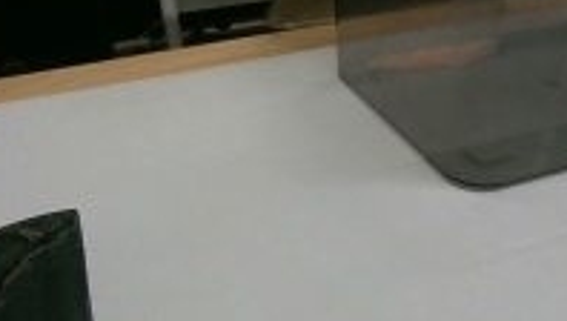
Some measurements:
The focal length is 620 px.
depth at the point at (x=4, y=10) (centimetres) = 177.0
camera-to-point at (x=199, y=210) distance (centimetres) = 28.7
3D distance between the point at (x=476, y=104) and the point at (x=451, y=35) (centimetres) = 3.1
the point at (x=482, y=161) observed depth (centimetres) = 27.5
depth of the point at (x=52, y=118) (centimetres) = 37.7
viewer distance to the point at (x=44, y=196) (centimetres) = 30.6
distance camera to the point at (x=476, y=104) (centimetres) = 26.1
the point at (x=451, y=35) camera range (centimetres) = 26.1
